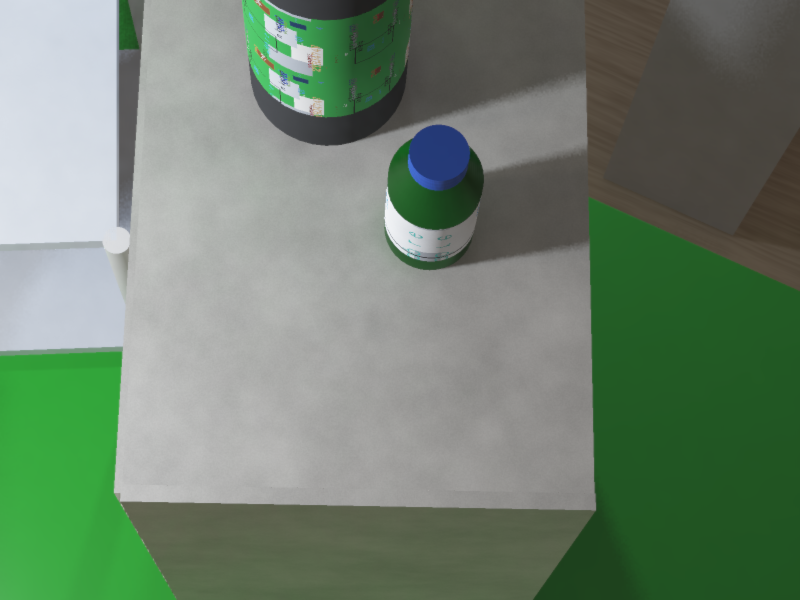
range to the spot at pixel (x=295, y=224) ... 991 mm
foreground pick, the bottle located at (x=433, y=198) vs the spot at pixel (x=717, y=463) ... the bottle located at (x=433, y=198)
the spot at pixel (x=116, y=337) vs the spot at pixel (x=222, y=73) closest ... the spot at pixel (x=222, y=73)
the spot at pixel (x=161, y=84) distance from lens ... 1013 mm
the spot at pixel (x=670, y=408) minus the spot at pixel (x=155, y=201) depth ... 572 mm
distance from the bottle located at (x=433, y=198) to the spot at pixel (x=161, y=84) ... 200 mm
